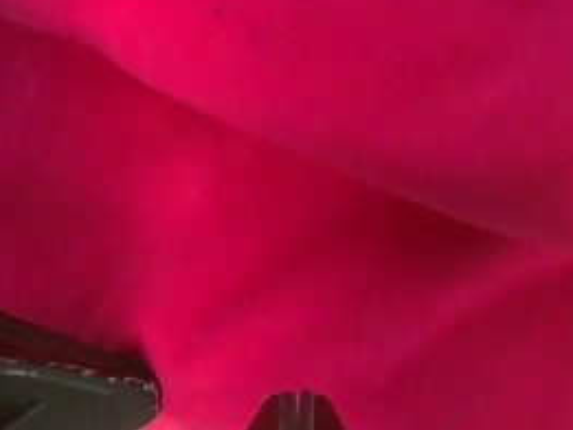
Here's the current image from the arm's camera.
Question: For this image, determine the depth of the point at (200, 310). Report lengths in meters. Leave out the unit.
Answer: 0.206

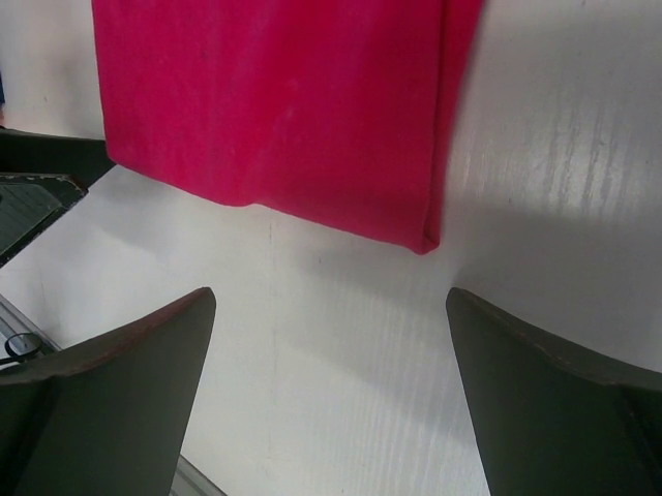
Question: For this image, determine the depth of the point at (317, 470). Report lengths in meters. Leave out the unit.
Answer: 0.224

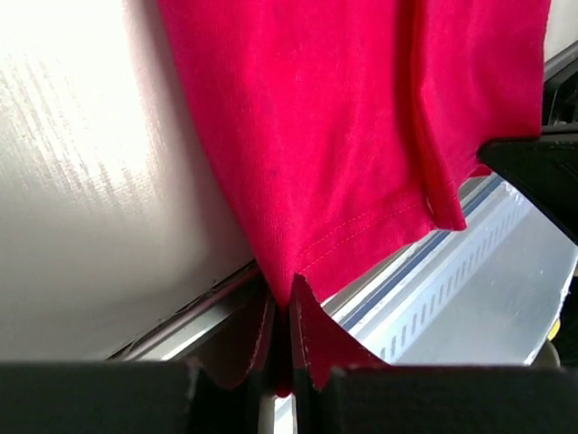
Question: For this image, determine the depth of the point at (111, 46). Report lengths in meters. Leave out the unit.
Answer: 0.090

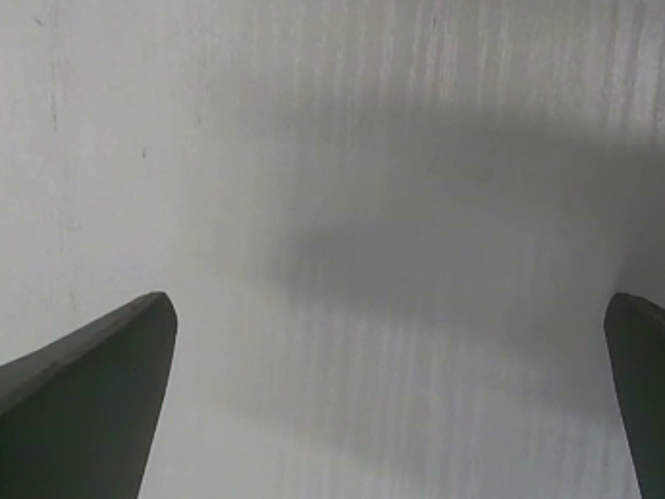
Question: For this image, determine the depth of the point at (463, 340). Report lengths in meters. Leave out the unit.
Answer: 0.172

